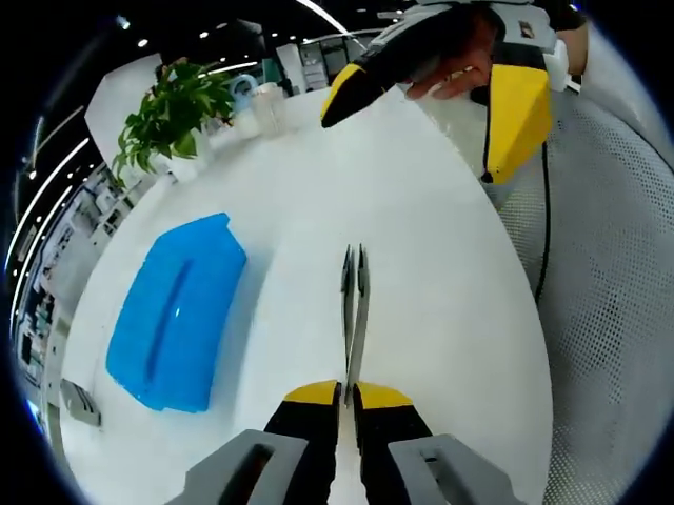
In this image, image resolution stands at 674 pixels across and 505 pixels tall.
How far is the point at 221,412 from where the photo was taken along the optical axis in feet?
0.388

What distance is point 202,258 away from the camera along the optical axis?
217mm

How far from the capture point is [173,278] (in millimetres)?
199

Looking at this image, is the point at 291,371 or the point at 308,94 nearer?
the point at 291,371

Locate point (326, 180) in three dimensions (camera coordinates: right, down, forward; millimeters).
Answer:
(-28, -114, 260)

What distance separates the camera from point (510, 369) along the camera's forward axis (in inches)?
4.07

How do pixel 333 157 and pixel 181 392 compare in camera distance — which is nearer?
pixel 181 392

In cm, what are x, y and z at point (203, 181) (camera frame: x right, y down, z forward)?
(-32.8, -20.5, 39.3)

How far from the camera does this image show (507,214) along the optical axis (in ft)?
0.603

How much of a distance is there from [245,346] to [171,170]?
0.634 metres

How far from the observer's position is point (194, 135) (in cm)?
36.1

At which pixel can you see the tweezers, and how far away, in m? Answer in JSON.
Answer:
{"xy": [354, 299], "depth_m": 0.156}

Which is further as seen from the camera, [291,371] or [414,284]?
[414,284]

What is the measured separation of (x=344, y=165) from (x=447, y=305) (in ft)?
0.744

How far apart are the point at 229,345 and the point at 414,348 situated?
137 millimetres

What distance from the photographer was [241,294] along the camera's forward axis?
7.03 inches

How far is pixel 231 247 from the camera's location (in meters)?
0.177

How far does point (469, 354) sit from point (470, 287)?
0.161 feet
